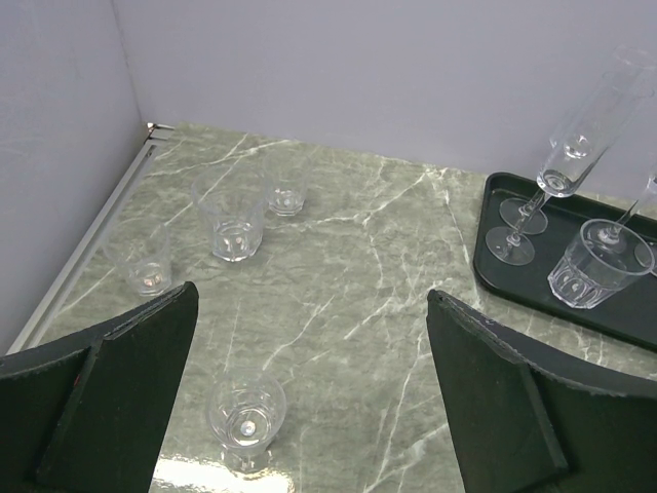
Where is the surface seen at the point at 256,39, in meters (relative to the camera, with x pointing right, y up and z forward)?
(-0.098, 0.288, 0.549)

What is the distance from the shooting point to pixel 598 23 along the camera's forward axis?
1.582 feet

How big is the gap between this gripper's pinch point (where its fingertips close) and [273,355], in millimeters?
295

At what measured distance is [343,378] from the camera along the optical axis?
417mm

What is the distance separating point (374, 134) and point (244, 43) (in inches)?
9.07

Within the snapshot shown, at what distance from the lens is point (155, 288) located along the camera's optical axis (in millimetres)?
457

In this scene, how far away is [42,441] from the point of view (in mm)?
70

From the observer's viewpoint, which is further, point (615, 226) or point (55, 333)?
point (615, 226)

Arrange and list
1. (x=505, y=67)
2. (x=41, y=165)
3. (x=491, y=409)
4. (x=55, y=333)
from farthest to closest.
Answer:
(x=505, y=67) > (x=41, y=165) > (x=55, y=333) > (x=491, y=409)

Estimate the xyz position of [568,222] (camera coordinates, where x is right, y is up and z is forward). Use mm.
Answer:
(369, 41, 610)

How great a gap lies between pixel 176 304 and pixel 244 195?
1.482 feet

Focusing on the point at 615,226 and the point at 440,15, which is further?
the point at 615,226

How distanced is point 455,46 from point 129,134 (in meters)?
0.498

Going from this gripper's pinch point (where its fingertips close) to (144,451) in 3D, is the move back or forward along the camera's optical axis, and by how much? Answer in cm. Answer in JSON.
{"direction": "back", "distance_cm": 4.1}

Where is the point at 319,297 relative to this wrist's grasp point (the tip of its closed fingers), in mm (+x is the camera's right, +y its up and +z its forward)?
(-3, -39, 327)

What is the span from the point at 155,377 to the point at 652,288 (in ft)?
2.155

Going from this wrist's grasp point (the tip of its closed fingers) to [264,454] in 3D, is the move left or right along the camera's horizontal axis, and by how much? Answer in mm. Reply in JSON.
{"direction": "left", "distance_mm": 51}

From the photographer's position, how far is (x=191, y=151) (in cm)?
61.4

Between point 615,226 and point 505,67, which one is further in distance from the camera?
point 615,226

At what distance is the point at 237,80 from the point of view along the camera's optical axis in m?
0.597

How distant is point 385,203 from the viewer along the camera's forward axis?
589mm

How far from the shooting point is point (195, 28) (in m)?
0.547

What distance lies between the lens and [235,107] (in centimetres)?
63.1

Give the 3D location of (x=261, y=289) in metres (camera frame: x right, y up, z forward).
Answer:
(-0.078, -0.047, 0.474)

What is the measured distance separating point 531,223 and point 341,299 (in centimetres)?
32.7

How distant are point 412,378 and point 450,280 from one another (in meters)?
0.147

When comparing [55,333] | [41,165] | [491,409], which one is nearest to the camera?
[491,409]
